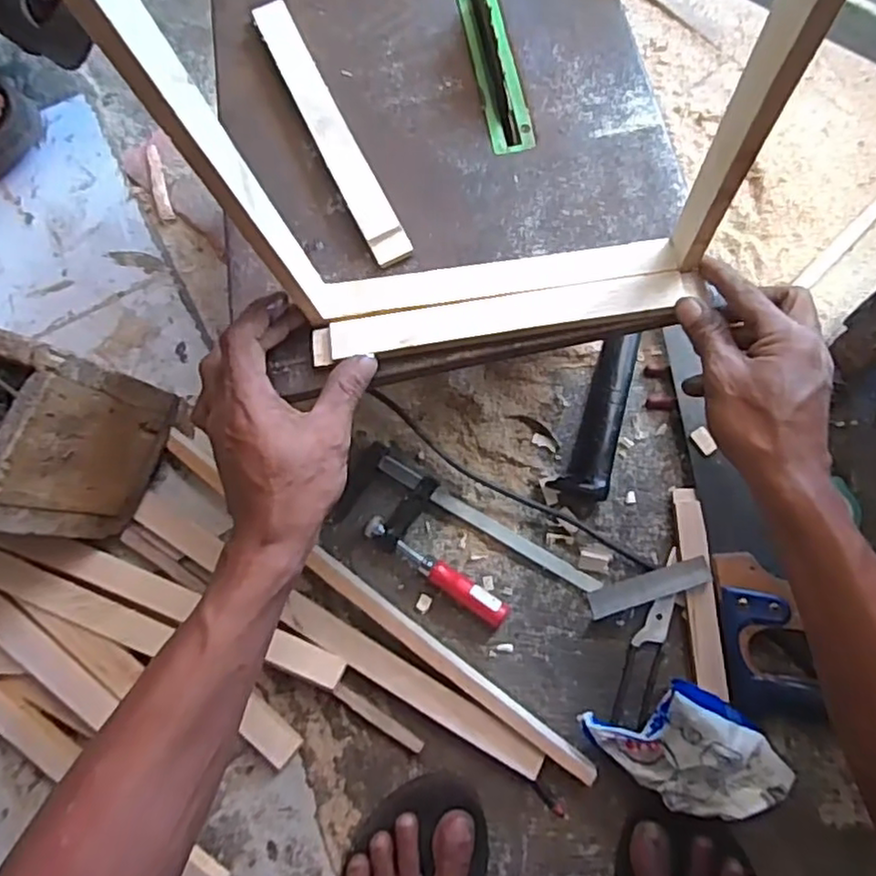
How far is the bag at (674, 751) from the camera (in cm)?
53.6
